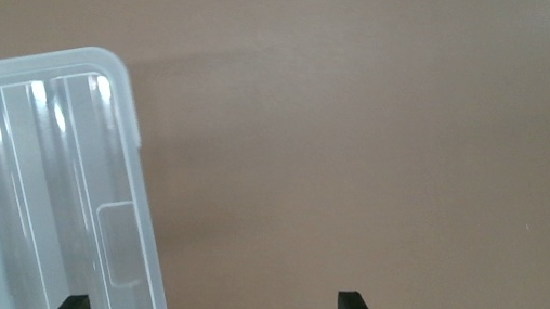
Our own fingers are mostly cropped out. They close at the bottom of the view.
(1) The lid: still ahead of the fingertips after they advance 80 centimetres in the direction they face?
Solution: No.
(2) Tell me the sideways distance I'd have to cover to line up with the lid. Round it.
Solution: Left by 26 centimetres.
